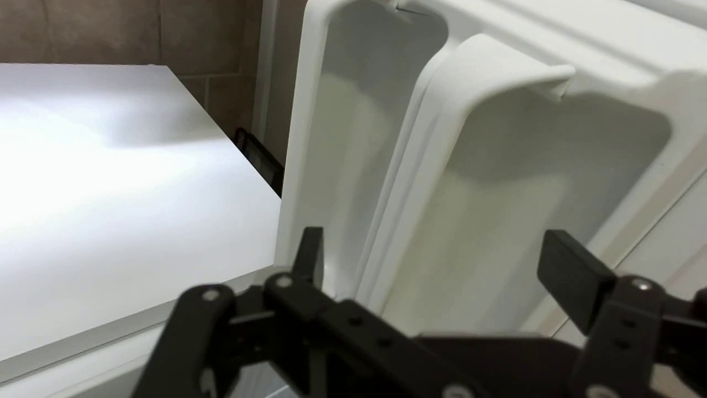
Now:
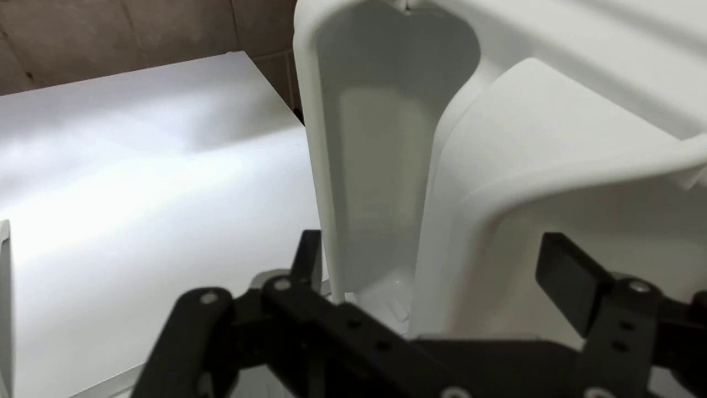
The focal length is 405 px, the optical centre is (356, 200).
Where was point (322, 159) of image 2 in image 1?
[304, 120]
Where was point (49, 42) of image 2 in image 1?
out of view
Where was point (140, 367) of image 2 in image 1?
[54, 344]
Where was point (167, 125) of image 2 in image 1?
[84, 119]
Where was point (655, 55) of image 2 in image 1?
[547, 32]
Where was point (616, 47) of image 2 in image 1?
[528, 28]
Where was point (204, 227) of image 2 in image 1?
[128, 216]
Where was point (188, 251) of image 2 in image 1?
[110, 236]
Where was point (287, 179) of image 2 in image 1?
[215, 182]
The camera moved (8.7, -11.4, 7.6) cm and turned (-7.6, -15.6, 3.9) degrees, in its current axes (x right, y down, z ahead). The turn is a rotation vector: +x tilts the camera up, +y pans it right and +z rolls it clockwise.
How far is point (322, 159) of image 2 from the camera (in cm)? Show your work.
In image 1: (304, 120)
Lens distortion: small
With the camera's turn undone = (304, 120) rotated by (7.6, 15.6, -3.9) degrees = (408, 62)
Shift in y = 62 − 159 = -97 px
Pixels from centre = 62 − 200 = -138 px
Depth = (focal length × move down − pixels from centre × move ahead) ÷ shift = (405 × (-11.4) − (-138) × 7.6) ÷ (-97) = (-4617 − (-1048.8)) ÷ (-97) = -3568.2 ÷ (-97) = 36.8 cm
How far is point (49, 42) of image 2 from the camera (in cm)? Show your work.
In image 1: out of view, so can't triangulate
Estimated depth ≈ 117.0 cm
